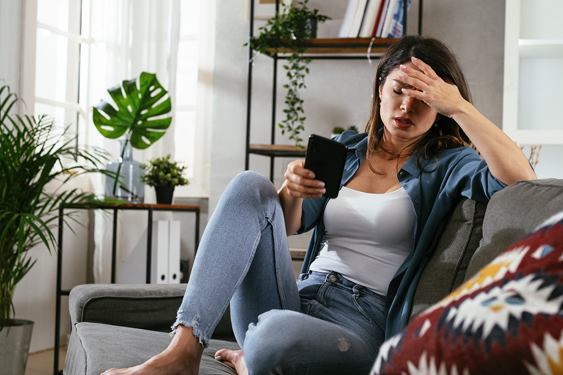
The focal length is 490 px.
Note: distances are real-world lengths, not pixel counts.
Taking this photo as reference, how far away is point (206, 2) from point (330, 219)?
1.97 meters

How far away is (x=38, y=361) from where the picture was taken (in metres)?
2.24

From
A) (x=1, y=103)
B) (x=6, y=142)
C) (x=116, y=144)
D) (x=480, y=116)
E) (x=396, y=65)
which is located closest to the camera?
(x=480, y=116)

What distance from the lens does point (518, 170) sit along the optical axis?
3.18 feet

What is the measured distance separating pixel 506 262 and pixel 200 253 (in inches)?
23.1

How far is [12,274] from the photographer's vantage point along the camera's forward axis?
1.77m

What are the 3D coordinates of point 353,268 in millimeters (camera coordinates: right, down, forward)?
(163, 182, 1111)

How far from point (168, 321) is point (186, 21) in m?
1.96

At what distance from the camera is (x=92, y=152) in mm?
2494

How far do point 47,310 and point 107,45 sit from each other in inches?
52.5

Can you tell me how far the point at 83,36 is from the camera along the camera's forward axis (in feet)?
8.70

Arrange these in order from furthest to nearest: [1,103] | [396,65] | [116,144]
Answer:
[116,144] > [1,103] > [396,65]

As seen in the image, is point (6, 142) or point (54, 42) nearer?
point (6, 142)

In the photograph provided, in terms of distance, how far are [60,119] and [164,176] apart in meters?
0.72

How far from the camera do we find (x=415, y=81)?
3.59ft

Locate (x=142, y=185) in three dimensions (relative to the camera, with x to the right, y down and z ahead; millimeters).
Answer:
(-644, -8, 2281)

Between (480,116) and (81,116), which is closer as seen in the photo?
(480,116)

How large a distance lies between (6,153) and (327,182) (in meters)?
1.26

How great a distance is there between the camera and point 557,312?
0.40 meters

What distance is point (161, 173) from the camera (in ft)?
7.48

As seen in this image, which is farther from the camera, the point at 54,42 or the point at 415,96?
the point at 54,42

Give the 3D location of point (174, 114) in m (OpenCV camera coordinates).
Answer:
(-0.56, -0.39, 2.59)

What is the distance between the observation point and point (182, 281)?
2.54m
